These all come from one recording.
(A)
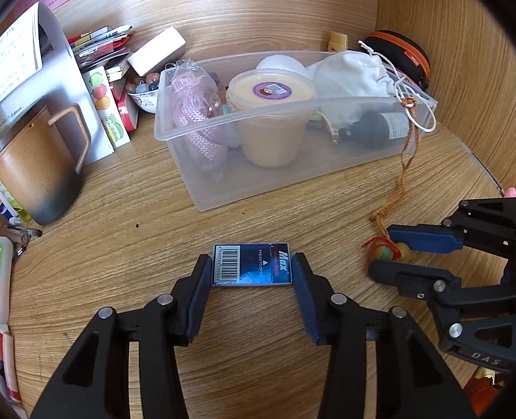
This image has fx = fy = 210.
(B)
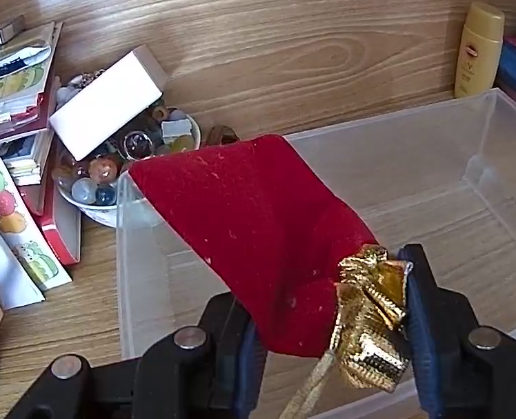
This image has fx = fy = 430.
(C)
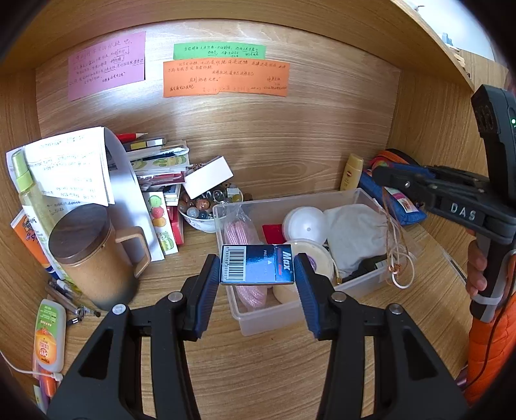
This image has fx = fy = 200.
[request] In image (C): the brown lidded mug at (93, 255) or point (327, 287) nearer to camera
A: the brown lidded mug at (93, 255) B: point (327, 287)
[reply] B
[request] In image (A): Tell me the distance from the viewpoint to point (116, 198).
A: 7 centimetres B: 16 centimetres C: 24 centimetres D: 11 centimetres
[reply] B
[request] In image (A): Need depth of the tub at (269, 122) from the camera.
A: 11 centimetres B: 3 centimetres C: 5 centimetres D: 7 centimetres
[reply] A
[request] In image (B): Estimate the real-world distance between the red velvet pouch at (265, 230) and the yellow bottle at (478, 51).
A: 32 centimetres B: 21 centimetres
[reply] A
